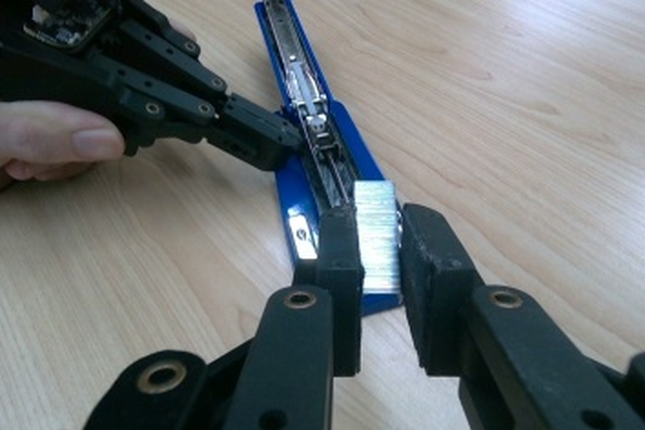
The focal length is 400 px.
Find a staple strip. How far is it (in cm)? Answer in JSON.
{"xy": [378, 235], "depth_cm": 9.5}
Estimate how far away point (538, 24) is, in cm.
31.3
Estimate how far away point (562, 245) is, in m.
0.192
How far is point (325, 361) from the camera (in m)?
0.055
